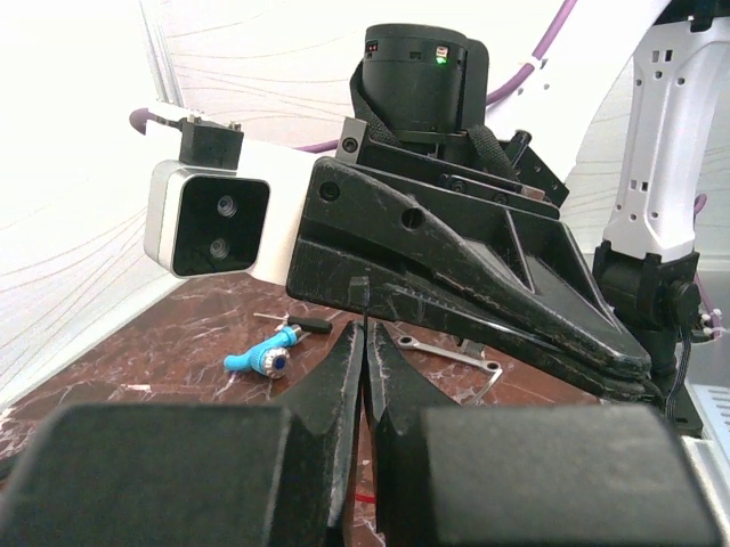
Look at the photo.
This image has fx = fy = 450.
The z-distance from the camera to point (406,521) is 5 cm.
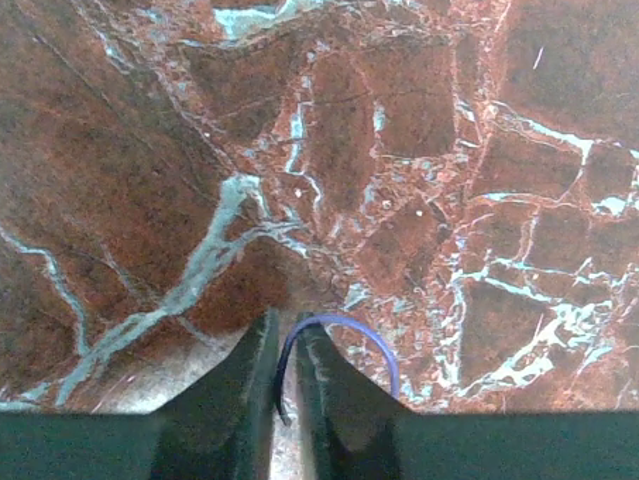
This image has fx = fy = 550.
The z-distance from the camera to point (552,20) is 18 cm.
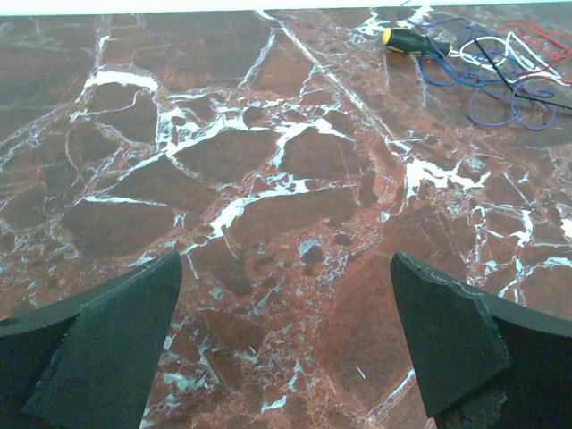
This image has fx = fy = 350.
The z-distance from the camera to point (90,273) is 22 cm.
